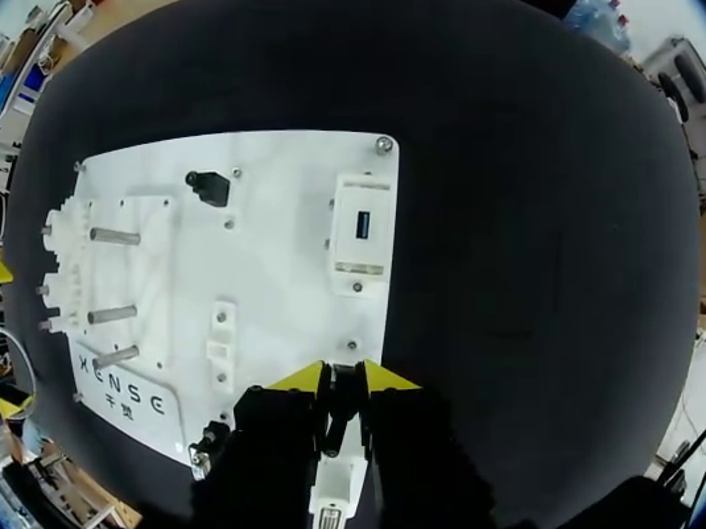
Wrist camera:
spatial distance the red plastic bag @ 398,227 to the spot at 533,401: not found
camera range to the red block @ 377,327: no red block in this image
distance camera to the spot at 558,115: 14 centimeters
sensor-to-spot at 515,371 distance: 15 centimeters
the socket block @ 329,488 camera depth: 10 centimeters
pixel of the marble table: not in this picture
